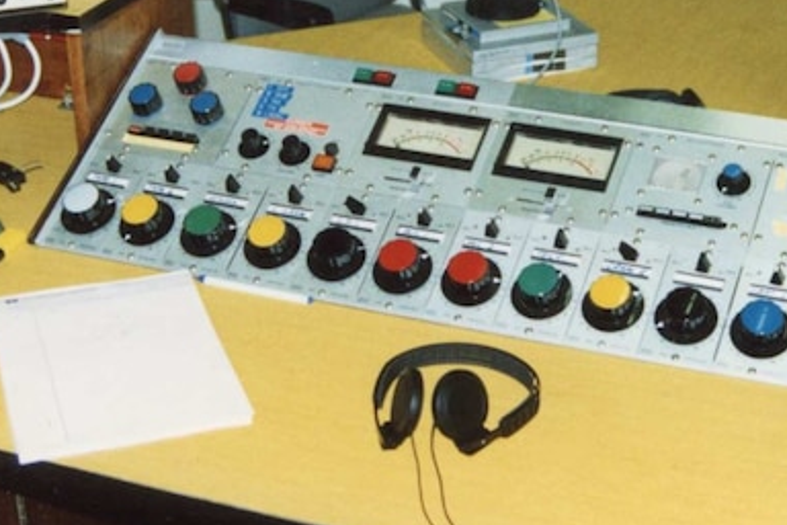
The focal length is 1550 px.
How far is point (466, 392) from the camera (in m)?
1.49
